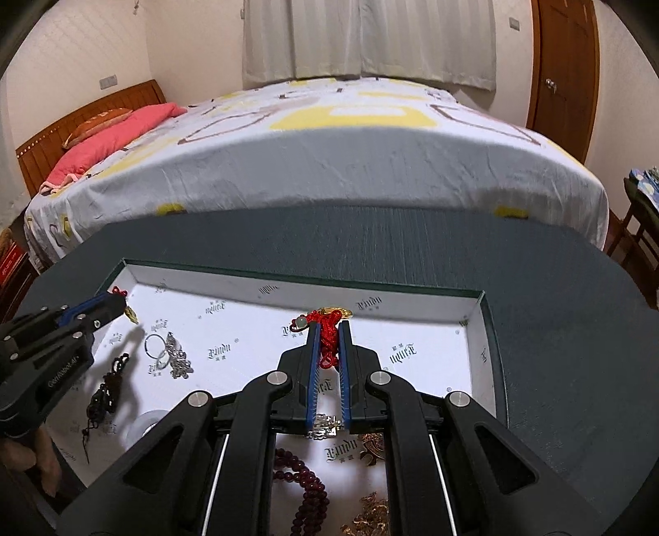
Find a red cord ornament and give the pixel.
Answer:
(327, 337)

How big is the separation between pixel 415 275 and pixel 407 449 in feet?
0.625

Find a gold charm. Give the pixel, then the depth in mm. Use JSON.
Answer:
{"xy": [335, 311], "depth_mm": 131}

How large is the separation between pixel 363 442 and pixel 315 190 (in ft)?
0.992

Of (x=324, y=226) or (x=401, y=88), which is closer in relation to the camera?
(x=324, y=226)

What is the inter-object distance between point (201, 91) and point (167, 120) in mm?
611

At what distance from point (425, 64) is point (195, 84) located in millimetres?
1626

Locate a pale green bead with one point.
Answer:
(301, 321)

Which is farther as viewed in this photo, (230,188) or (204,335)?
(230,188)

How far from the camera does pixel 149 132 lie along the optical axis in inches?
33.98

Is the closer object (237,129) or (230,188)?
(230,188)

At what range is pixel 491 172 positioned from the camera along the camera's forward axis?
28.3cm

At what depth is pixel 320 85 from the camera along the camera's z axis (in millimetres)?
1021

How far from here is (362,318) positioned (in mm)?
177

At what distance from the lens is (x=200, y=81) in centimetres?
134.7

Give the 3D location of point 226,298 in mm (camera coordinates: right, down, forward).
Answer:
(-85, 27, 198)

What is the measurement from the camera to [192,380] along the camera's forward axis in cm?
14.8

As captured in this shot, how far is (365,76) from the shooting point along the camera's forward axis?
1.244 metres

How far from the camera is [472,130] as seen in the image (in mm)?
298

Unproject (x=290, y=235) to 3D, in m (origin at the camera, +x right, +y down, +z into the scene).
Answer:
(-0.044, -0.035, 0.290)
